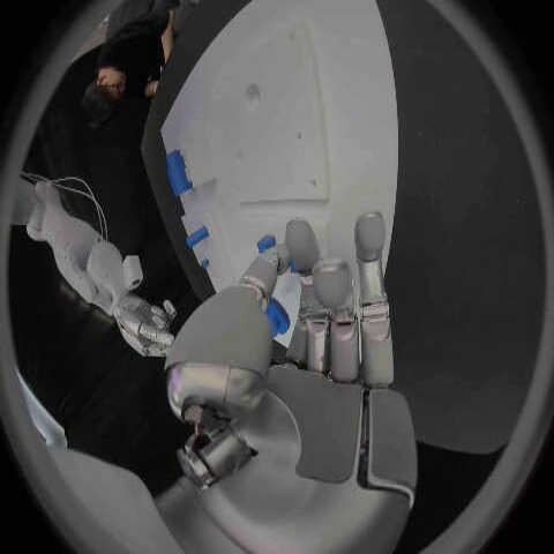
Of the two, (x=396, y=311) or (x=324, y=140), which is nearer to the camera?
(x=324, y=140)

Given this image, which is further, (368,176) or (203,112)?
(203,112)

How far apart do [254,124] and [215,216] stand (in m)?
0.14

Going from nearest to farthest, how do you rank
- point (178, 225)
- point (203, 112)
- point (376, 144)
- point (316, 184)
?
point (376, 144)
point (316, 184)
point (203, 112)
point (178, 225)

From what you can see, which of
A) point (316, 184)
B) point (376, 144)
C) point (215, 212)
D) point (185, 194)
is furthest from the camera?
point (185, 194)

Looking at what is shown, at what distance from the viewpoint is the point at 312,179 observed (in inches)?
4.37

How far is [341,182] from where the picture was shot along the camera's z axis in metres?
0.10

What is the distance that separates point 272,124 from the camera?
0.10 m

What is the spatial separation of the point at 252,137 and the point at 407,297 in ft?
0.60

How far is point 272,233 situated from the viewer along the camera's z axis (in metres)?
0.16

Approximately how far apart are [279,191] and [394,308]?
142 mm

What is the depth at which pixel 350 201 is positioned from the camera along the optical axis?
0.11 metres

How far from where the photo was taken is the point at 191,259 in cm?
44.1

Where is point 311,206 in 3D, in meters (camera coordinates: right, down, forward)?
(0.028, -0.049, 0.129)

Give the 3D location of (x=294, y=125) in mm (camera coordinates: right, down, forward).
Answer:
(12, -90, 97)

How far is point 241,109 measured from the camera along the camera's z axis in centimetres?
11.4

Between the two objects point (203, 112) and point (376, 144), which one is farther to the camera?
point (203, 112)

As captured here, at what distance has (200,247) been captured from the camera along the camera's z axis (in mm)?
308

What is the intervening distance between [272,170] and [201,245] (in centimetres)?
23.1

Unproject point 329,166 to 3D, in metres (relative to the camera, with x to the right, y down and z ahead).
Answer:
(0.038, -0.066, 0.105)

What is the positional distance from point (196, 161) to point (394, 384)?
387mm

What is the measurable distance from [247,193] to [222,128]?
0.07 metres

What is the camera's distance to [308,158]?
0.342 feet
